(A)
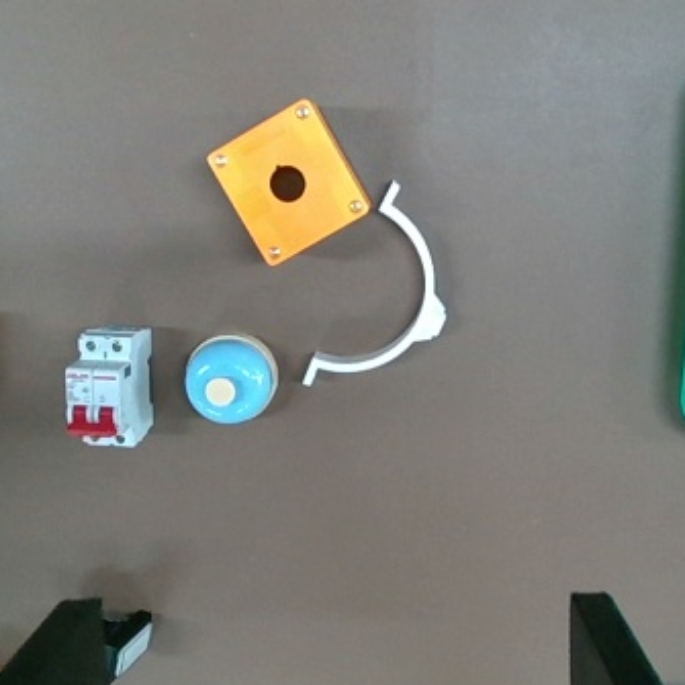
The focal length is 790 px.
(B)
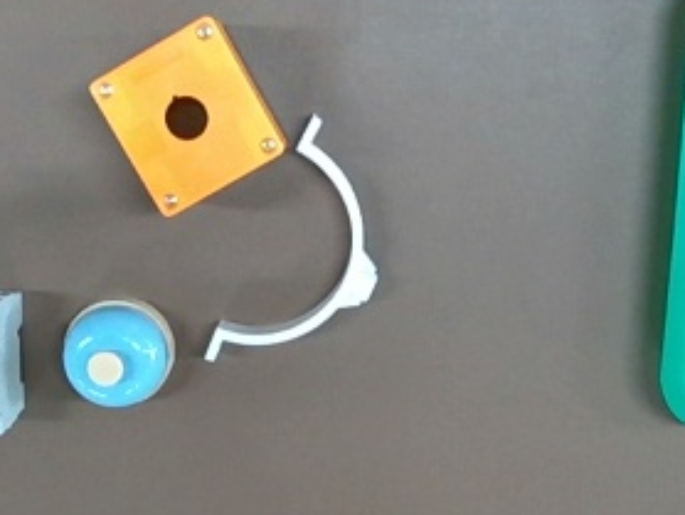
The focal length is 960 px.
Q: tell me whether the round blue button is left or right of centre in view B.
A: Left.
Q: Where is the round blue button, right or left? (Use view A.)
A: Left.
